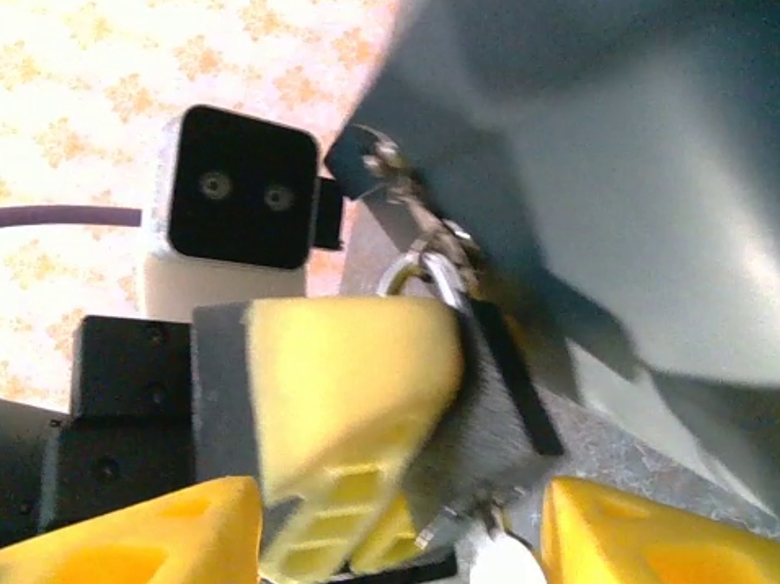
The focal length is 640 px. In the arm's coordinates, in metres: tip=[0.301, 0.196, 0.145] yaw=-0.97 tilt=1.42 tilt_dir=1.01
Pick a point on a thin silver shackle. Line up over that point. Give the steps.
Thin silver shackle: at (444, 274)
Spot straight below the gripper: (461, 514)
Offset right in the image ≈ 0.010 m (measured in the arm's xy plane; from this camera angle, the point appears left of the landing spot)
Offset up in the image ≈ 0.037 m
Image right, in the arm's axes = (cos(yaw), sin(yaw)) = (cos(-0.97), sin(-0.97)) = (0.565, -0.825)
Image up, in the arm's axes = (-sin(yaw), cos(yaw)) = (0.825, 0.565)
Move = offset right × image right + offset up × image up = 0.010 × (0.565, -0.825) + 0.037 × (0.825, 0.565) = (0.036, 0.013) m
Goal = tip + move = (0.301, 0.196) + (0.036, 0.013) = (0.337, 0.209) m
Distance to move = √(0.036² + 0.013²) = 0.038 m
Lined up before the move (within 0.02 m)? 0.038 ≥ 0.02, so no
